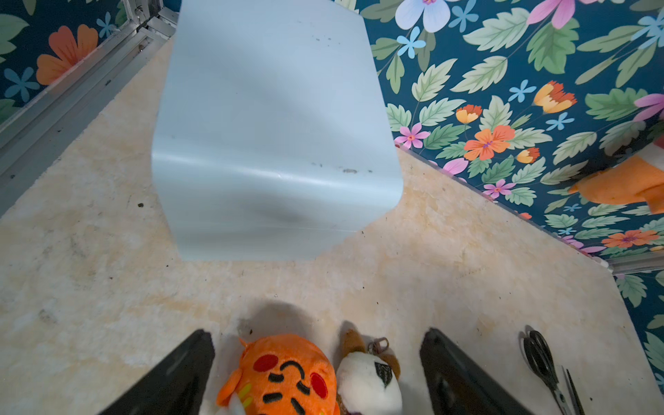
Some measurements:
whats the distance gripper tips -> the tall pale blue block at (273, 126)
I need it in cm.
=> 9.6 cm
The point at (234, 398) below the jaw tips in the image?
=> yes
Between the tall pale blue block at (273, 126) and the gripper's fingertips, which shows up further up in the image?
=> the tall pale blue block at (273, 126)
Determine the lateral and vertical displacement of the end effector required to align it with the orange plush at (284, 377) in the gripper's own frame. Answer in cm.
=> 2.8 cm left / 9.8 cm down
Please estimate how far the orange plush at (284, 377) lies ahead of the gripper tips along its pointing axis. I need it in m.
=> 0.041 m
